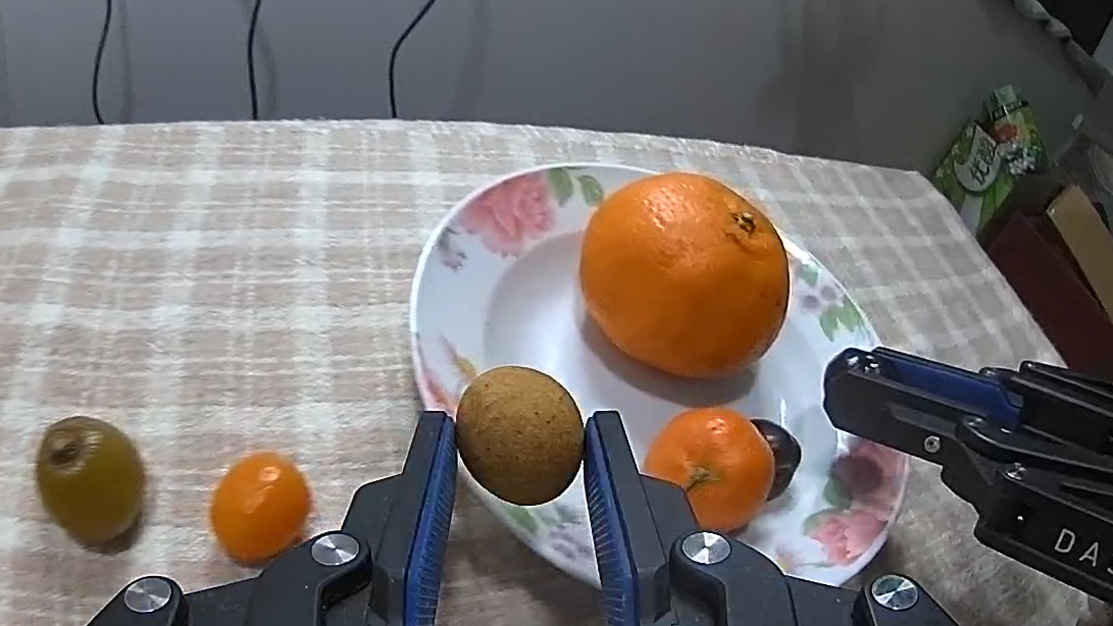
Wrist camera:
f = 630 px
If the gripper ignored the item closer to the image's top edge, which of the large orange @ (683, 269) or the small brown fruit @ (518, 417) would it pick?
The small brown fruit
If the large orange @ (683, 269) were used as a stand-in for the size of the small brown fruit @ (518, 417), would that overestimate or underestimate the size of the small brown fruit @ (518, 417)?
Overestimate
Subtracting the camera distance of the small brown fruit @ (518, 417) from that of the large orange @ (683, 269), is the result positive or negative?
Positive
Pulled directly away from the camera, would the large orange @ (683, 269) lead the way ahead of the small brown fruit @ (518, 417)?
Yes
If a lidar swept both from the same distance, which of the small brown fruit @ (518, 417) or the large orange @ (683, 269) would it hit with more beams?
The large orange
